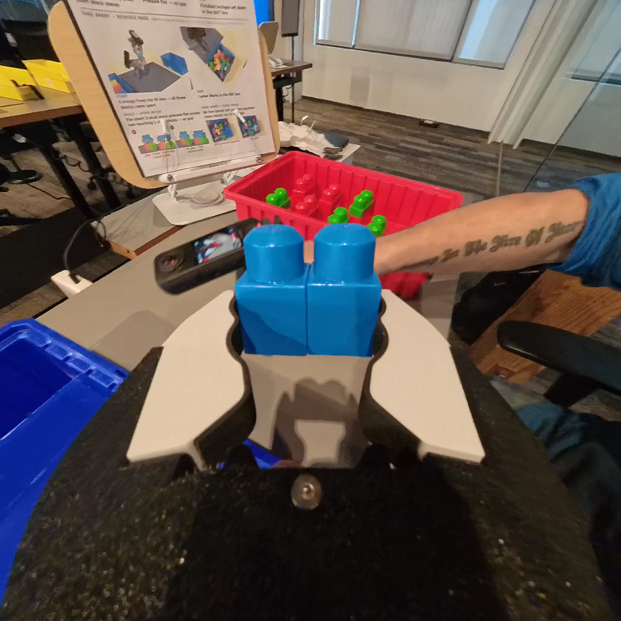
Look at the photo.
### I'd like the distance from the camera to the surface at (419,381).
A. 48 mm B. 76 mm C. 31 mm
B

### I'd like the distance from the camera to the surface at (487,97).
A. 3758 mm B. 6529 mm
A

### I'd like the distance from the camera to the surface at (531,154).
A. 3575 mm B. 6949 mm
A

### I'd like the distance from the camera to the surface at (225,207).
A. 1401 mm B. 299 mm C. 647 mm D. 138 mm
C

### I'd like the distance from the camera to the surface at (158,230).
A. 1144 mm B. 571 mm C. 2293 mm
B

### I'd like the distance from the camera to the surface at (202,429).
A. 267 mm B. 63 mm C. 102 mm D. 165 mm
B

